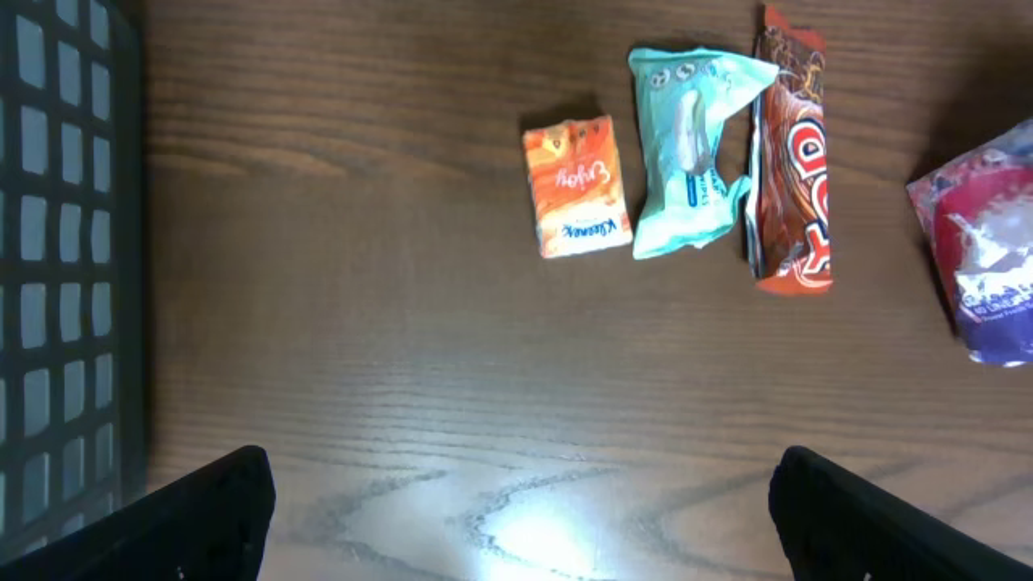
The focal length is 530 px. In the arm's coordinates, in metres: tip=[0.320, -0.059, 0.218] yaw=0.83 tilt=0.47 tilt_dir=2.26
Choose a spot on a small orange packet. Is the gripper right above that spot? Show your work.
Small orange packet: at (568, 147)
Going straight down, the gripper lands at: (493, 349)
Offset right in the image ≈ 0.041 m
Offset up in the image ≈ 0.117 m
Image right, in the arm's axes = (cos(yaw), sin(yaw)) = (cos(0.83), sin(0.83)) = (0.675, 0.738)
Image up, in the arm's axes = (-sin(yaw), cos(yaw)) = (-0.738, 0.675)
Move = offset right × image right + offset up × image up = 0.041 × (0.675, 0.738) + 0.117 × (-0.738, 0.675) = (-0.059, 0.109) m
Goal = tip + move = (0.320, -0.059) + (-0.059, 0.109) = (0.261, 0.050) m
Length of the move = √((-0.059)² + 0.109²) = 0.124 m
Lined up (within 0.02 m)? 0.124 ≥ 0.02, so no
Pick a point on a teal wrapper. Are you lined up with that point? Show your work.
Teal wrapper: at (701, 83)
Going straight down, the gripper lands at: (493, 349)
Offset right in the image ≈ 0.111 m
Offset up in the image ≈ 0.150 m
Image right, in the arm's axes = (cos(yaw), sin(yaw)) = (cos(0.83), sin(0.83)) = (0.675, 0.738)
Image up, in the arm's axes = (-sin(yaw), cos(yaw)) = (-0.738, 0.675)
Move = offset right × image right + offset up × image up = 0.111 × (0.675, 0.738) + 0.150 × (-0.738, 0.675) = (-0.036, 0.183) m
Goal = tip + move = (0.320, -0.059) + (-0.036, 0.183) = (0.284, 0.124) m
Length of the move = √((-0.036)² + 0.183²) = 0.187 m
Lined up (within 0.02 m)? 0.187 ≥ 0.02, so no
